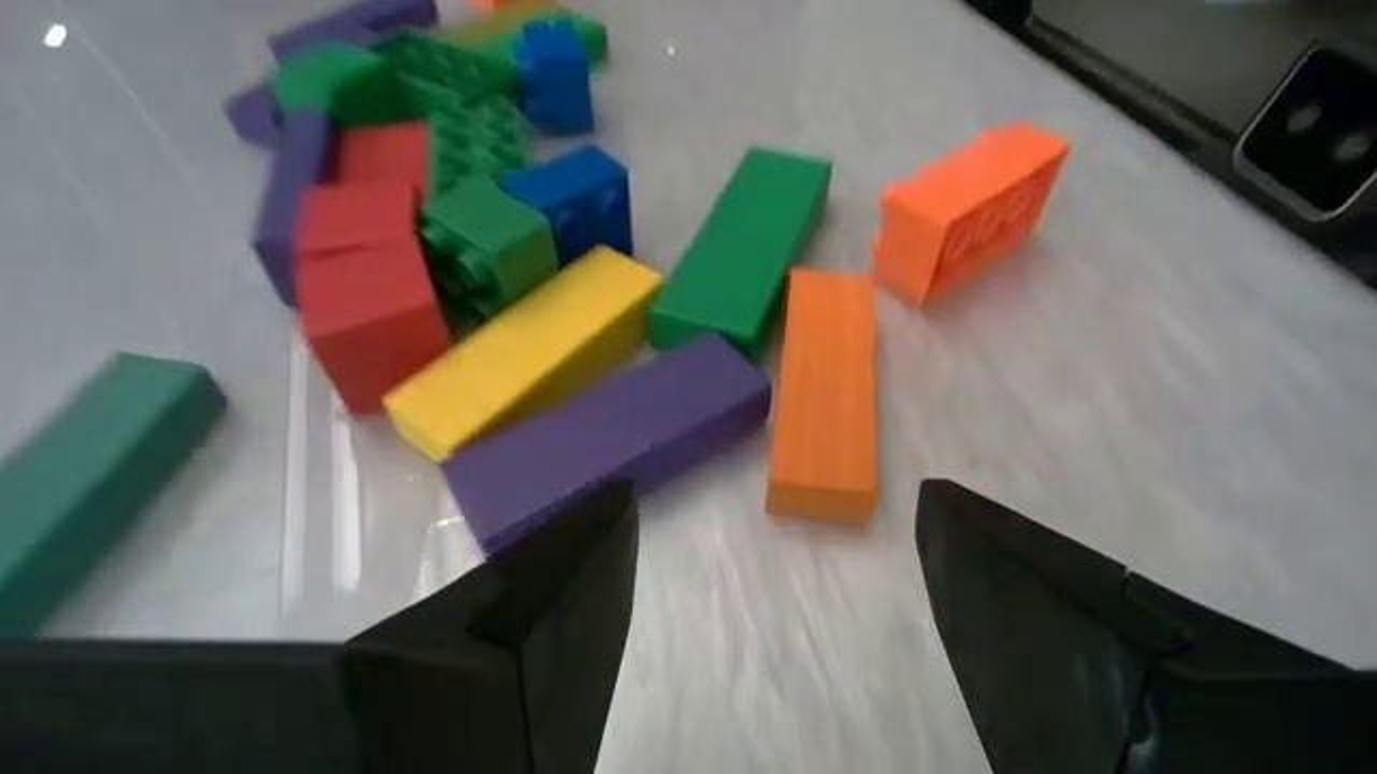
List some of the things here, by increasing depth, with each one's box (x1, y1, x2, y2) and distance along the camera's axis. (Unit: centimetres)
green block: [0, 353, 226, 636]; 14.7 cm
orange block: [766, 269, 878, 522]; 16.1 cm
purple block: [443, 335, 770, 553]; 16.1 cm
red block: [297, 236, 450, 415]; 16.2 cm
green block: [424, 174, 557, 318]; 17.6 cm
yellow block: [385, 247, 663, 462]; 17.7 cm
red block: [297, 183, 420, 262]; 18.7 cm
orange block: [874, 125, 1069, 305]; 19.3 cm
green block: [650, 148, 831, 357]; 19.4 cm
blue toy brick: [503, 144, 635, 267]; 19.4 cm
purple block: [254, 112, 333, 307]; 21.8 cm
red block: [336, 120, 430, 196]; 23.1 cm
green block: [428, 95, 531, 198]; 23.1 cm
green block: [273, 43, 420, 127]; 24.1 cm
blue toy brick: [516, 19, 594, 135]; 25.2 cm
purple block: [224, 82, 282, 148]; 25.7 cm
green block: [374, 30, 521, 97]; 26.4 cm

